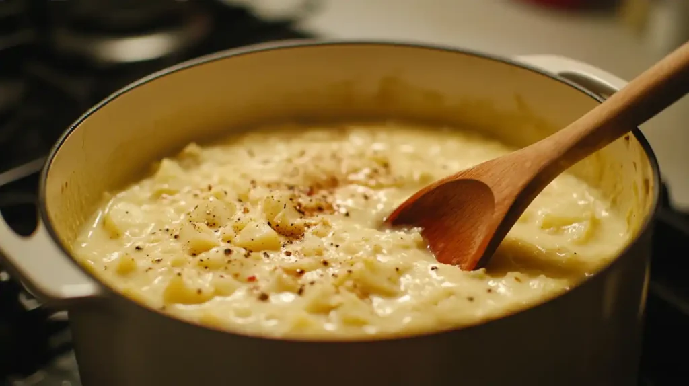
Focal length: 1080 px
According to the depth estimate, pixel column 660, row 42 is 30 inches from the camera.
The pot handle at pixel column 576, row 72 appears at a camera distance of 19 inches.
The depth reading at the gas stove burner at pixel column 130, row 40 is 26 inches.
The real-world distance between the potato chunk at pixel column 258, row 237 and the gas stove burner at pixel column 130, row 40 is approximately 9 inches.
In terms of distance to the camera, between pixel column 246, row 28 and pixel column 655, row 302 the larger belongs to pixel column 246, row 28.
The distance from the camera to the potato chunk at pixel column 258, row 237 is 18 inches.
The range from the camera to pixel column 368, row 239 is 18 inches.
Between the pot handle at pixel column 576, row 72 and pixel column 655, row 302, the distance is 4 inches.
